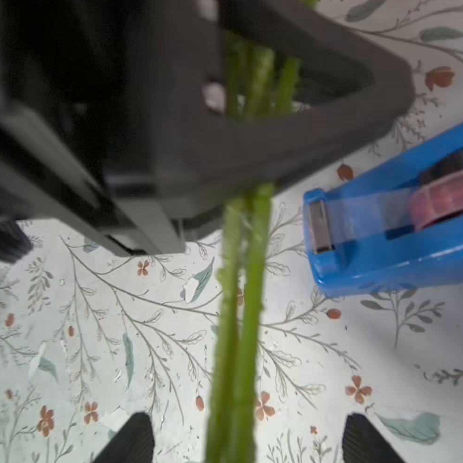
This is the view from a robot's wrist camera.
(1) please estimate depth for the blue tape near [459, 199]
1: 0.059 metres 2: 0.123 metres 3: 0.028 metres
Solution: 2
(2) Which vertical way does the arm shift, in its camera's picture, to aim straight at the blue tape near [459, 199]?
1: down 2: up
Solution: 2
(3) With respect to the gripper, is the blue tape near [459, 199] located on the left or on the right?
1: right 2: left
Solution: 1
